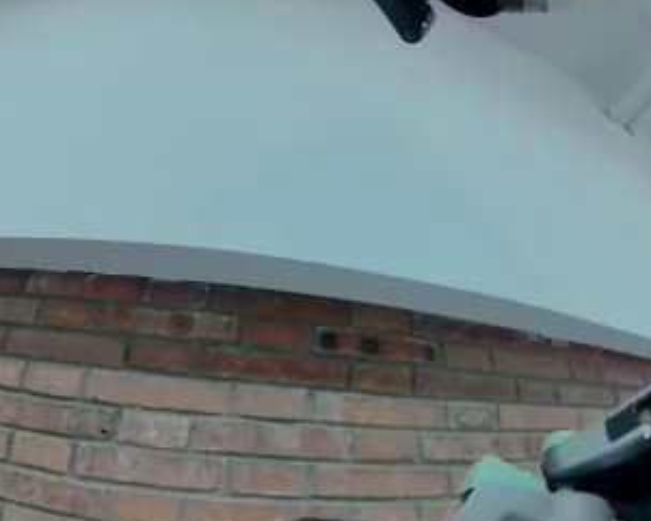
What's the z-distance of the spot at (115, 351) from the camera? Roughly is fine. 45 centimetres
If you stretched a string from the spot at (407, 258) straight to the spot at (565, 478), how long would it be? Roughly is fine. 36 centimetres
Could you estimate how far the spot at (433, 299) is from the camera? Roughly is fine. 51 centimetres
